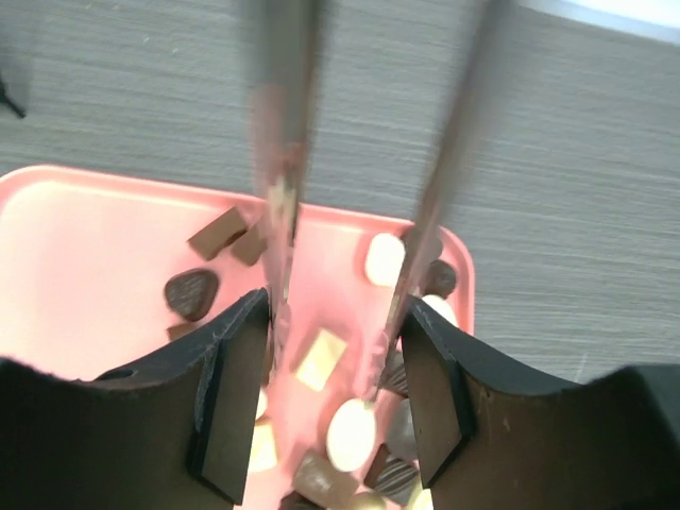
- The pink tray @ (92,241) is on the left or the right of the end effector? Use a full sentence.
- To bring the tool in line with the pink tray @ (92,241), nudge it left.
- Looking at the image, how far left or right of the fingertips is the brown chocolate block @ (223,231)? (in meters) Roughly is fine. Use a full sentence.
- The TCP must translate sideways to align with the brown chocolate block @ (223,231), by 0.07 meters to the left.
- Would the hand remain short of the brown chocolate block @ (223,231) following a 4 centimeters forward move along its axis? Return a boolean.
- True
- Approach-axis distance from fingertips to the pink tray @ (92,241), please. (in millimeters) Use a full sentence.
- Measured along the approach axis, the fingertips are short of the pink tray @ (92,241) by 84 millimeters.
